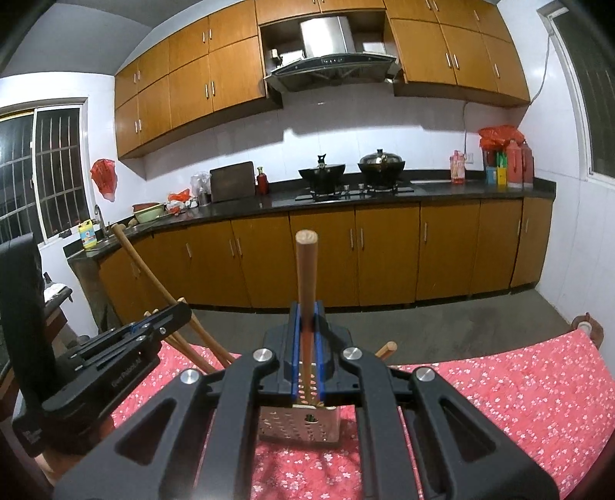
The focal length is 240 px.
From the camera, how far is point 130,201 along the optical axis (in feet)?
6.090

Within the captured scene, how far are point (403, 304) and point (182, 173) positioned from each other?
220.0 cm

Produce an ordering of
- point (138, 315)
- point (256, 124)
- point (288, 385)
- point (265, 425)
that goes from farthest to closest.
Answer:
point (256, 124) > point (138, 315) > point (265, 425) > point (288, 385)

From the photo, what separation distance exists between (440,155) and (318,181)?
3.388ft

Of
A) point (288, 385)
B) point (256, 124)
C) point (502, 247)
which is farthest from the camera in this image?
point (256, 124)

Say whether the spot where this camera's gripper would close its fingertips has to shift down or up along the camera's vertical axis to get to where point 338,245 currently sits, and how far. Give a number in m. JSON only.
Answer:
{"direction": "up", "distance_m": 0.066}

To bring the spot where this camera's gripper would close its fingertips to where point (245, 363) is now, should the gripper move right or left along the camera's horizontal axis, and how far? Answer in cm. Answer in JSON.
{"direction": "left", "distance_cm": 2.2}

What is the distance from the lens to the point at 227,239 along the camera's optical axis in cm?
146.9

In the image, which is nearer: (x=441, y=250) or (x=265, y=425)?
(x=265, y=425)

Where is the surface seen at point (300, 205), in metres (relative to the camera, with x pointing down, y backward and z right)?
(-0.258, -1.315, -0.038)

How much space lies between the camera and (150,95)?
1.348 meters

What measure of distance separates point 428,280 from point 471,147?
1.180 meters

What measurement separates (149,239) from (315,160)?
1.443 meters

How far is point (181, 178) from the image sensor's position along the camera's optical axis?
1.978 m

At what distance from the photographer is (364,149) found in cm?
164.1

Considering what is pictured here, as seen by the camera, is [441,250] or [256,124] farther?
[256,124]

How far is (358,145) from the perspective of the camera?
1639 millimetres

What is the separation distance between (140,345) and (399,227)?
1328mm

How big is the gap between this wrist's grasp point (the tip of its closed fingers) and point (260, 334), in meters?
1.439

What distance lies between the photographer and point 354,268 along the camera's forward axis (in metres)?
1.402

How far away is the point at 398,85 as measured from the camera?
1.282m

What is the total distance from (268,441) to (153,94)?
90.37 inches

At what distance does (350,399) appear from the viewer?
6.6cm

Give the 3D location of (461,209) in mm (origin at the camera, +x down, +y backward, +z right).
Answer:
(-245, -1152, 906)

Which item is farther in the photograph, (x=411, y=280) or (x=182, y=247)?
(x=182, y=247)

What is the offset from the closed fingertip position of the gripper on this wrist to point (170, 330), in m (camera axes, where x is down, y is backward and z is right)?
(0.025, -0.026, -0.107)

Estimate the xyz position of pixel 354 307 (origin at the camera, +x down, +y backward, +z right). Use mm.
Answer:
(380, -1541, 319)
